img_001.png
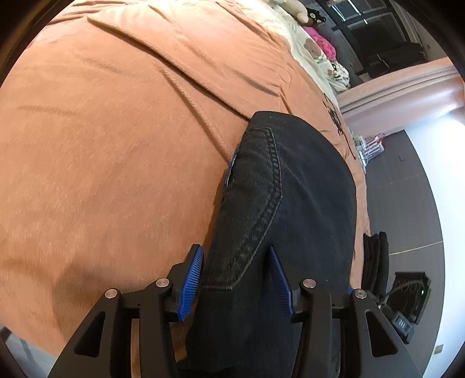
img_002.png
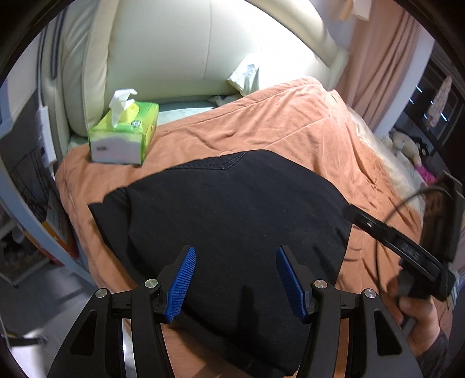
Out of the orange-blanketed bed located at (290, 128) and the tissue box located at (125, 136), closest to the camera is the tissue box.
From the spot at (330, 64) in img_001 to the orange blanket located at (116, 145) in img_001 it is 1717 millimetres.
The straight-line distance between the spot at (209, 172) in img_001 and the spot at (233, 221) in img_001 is 62 millimetres.
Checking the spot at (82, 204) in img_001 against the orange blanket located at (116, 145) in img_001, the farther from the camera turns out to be the orange blanket located at (116, 145) in img_001.
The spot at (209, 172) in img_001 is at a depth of 163 millimetres.
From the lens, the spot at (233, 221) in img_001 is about 120 millimetres away.
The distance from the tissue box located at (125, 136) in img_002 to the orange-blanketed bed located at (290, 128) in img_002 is 347 millimetres.
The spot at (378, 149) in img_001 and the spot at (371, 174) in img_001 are 278 millimetres apart.
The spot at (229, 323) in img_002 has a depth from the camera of 118 millimetres.
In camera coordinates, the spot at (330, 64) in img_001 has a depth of 1038 millimetres.
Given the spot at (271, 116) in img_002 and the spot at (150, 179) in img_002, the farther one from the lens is the spot at (271, 116) in img_002.
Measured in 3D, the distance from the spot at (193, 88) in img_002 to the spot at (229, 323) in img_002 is 501 millimetres.
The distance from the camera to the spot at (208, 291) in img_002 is 131 millimetres.
